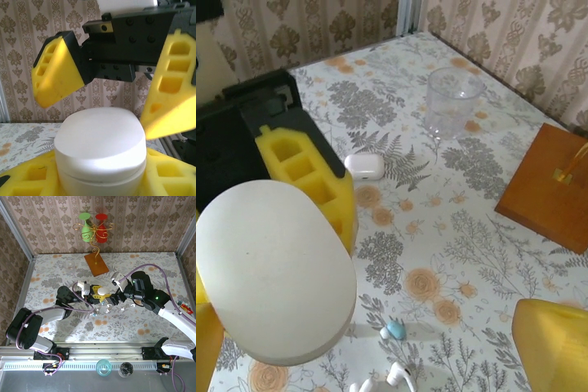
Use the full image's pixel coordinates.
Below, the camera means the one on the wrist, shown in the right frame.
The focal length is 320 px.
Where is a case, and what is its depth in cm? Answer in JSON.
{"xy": [276, 270], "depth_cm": 8.9}
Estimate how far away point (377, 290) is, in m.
0.38
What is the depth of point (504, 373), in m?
0.33
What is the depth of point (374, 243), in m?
0.42
